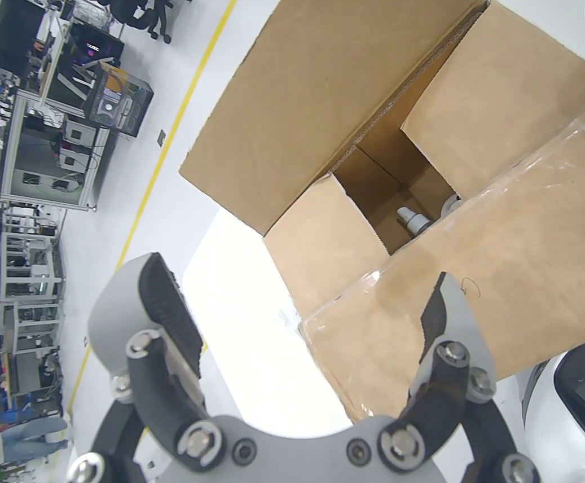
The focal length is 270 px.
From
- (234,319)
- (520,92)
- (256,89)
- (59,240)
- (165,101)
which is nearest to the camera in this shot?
(520,92)

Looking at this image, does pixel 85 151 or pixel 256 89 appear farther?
pixel 85 151

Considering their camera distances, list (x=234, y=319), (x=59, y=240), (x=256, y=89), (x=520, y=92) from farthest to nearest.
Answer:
1. (x=59, y=240)
2. (x=234, y=319)
3. (x=256, y=89)
4. (x=520, y=92)

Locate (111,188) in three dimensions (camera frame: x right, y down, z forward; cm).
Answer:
(-197.8, -57.6, 301.7)

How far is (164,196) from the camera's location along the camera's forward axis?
2219 mm

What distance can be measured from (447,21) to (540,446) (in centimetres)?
73.4

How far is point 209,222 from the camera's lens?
1.796m

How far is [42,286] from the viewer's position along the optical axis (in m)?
3.990

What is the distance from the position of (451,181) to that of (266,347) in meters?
0.447

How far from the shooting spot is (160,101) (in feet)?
7.895

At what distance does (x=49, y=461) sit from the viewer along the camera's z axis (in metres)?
4.294

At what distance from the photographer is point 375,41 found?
0.808 ft

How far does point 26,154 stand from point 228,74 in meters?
2.606

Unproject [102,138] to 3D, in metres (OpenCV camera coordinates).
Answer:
(-2.016, -1.095, 2.947)

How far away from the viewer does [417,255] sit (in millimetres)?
193

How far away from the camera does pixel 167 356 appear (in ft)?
0.256

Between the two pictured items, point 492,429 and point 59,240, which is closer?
point 492,429

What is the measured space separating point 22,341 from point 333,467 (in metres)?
5.949

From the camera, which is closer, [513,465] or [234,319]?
[513,465]

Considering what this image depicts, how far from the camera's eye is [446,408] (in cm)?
6.7

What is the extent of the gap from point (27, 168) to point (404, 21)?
392.2cm

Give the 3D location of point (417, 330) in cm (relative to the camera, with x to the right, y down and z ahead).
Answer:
(9.2, 6.5, 18.8)

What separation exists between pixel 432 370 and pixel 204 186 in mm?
306
